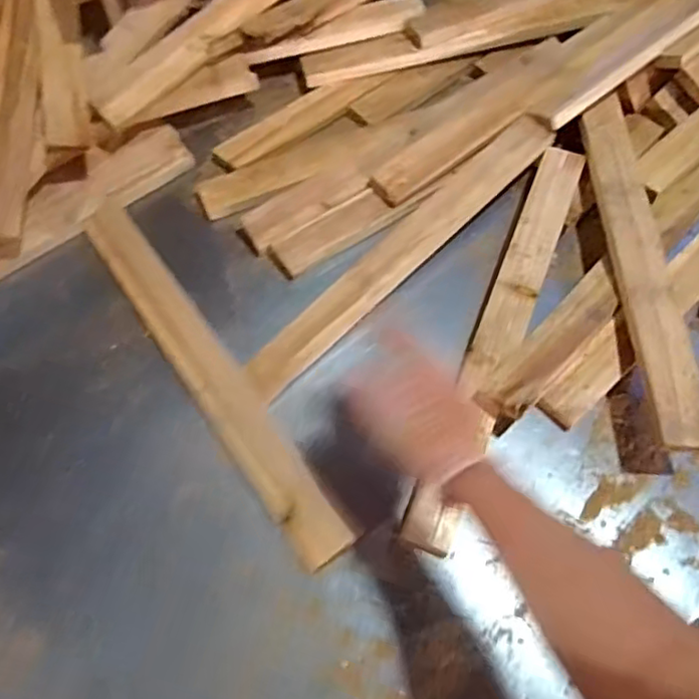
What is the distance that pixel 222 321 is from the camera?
0.748 meters

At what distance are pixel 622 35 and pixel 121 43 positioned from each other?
65.8 cm

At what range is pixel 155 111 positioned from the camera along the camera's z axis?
33.18 inches

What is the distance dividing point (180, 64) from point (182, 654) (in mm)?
702

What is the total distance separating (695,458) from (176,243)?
0.640 meters

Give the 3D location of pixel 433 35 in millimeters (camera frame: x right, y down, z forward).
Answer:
(117, -436, 896)

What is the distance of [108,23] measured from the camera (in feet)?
2.853

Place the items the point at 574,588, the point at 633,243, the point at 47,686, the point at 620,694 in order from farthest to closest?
the point at 633,243, the point at 47,686, the point at 574,588, the point at 620,694

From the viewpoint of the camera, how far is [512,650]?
0.593m

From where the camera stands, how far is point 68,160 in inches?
32.60

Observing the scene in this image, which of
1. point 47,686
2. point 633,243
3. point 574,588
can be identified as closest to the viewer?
point 574,588

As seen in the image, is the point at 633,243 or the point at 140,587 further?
the point at 633,243

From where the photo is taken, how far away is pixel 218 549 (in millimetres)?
640

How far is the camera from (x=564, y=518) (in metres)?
0.644

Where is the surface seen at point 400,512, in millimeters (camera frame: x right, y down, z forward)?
(50, 160, 633)

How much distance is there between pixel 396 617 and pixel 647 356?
35.9cm

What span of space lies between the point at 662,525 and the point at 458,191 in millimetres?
429

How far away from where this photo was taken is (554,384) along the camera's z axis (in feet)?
2.291

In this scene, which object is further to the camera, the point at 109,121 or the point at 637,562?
the point at 109,121

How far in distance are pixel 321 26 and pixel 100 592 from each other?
765mm

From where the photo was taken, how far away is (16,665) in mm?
607

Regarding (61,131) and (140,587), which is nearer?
(140,587)

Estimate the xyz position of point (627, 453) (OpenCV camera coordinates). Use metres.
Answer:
(0.293, 0.110, 0.680)
